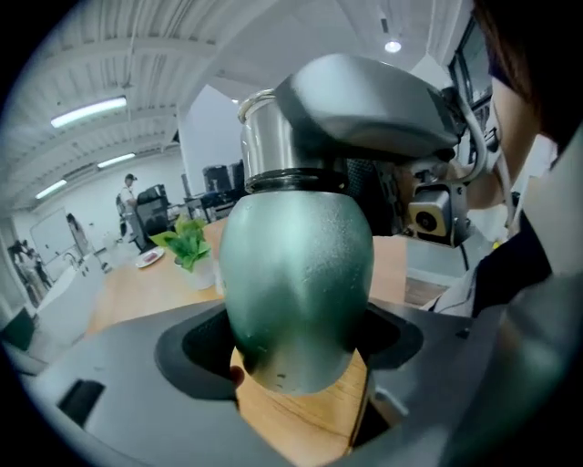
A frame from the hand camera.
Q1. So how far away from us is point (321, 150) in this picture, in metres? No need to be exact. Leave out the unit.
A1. 0.05

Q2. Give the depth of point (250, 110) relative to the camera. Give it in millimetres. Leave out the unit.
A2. 52

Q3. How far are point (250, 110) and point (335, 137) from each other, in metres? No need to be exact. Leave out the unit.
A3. 0.04

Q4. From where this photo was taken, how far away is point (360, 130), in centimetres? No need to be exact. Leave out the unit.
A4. 4

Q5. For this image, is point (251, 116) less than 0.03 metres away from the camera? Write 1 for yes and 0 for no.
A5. 0

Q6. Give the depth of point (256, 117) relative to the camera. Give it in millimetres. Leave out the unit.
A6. 50

